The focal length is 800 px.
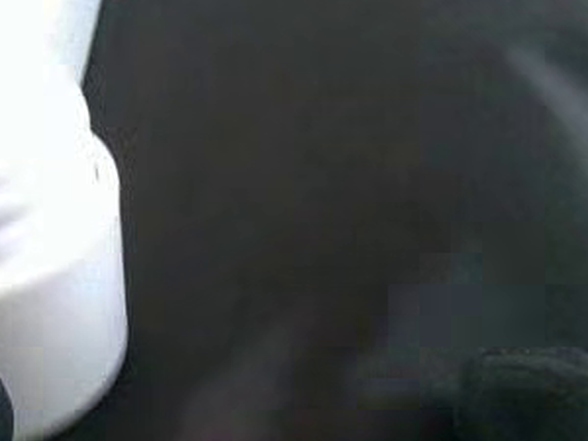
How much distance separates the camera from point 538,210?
14.7cm

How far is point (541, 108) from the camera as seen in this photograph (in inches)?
6.68

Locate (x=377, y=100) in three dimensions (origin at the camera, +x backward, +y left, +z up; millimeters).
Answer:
(-178, -17, 25)

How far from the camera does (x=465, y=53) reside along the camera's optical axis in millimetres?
191

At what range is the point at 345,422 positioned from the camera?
11.3cm

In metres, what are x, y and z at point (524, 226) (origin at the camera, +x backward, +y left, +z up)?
(-0.144, -0.039, -0.001)

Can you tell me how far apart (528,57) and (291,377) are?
0.101 meters

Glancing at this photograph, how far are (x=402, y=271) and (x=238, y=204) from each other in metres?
0.034

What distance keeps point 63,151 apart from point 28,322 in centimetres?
2.1

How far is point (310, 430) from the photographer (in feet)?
0.368

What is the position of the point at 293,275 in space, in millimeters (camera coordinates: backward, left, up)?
(-135, 0, -9)

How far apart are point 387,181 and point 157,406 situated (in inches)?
2.56

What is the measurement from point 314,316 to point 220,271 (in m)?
0.019

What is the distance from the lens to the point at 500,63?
0.185 metres

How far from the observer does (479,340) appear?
0.125m

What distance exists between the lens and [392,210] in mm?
148

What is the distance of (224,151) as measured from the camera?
0.165 m

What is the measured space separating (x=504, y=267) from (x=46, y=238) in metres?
0.078
